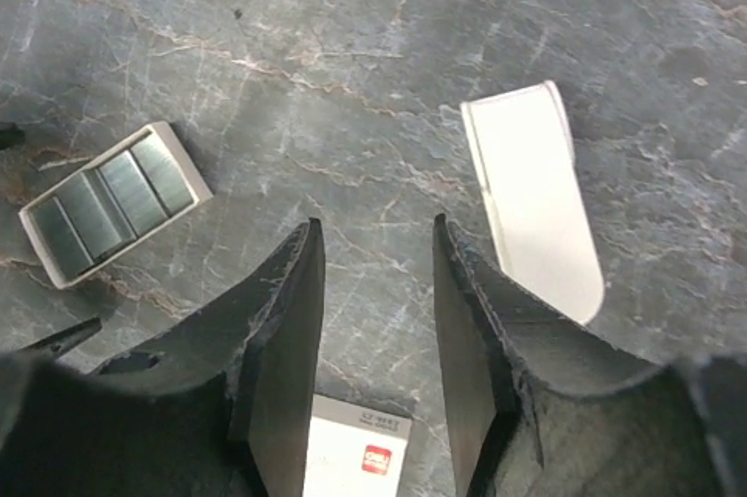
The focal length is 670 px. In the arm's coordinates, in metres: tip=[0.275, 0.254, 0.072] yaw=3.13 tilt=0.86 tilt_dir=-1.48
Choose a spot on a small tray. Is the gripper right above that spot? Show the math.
Small tray: at (138, 188)
Spot straight below the gripper: (405, 207)
Gap right in the picture ≈ -0.089 m
Gap up in the picture ≈ 0.006 m
Picture right, in the arm's axes = (cos(yaw), sin(yaw)) = (cos(3.13), sin(3.13)) = (-1.000, 0.012)
Picture up, in the arm's axes = (-sin(yaw), cos(yaw)) = (-0.012, -1.000)
Move = gap right × picture right + gap up × picture up = -0.089 × (-1.000, 0.012) + 0.006 × (-0.012, -1.000) = (0.089, -0.007) m
Target = tip + move = (0.275, 0.254) + (0.089, -0.007) = (0.364, 0.247) m
Length of the move = √(0.089² + (-0.007)²) = 0.089 m
Lined up (within 0.02 m)? 0.089 ≥ 0.02, so no
